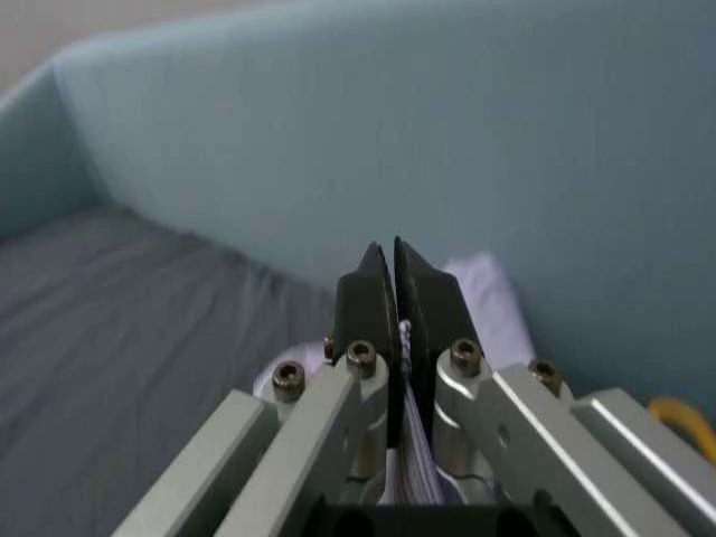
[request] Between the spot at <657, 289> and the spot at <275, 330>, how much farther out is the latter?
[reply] The gap is 19.3 cm.
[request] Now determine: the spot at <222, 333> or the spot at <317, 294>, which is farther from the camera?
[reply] The spot at <317, 294>, I'd say.
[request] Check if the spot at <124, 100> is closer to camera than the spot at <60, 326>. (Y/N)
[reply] N
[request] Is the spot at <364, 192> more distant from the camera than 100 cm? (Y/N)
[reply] N
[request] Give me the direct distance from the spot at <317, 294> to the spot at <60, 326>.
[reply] Best guess: 45.8 cm.
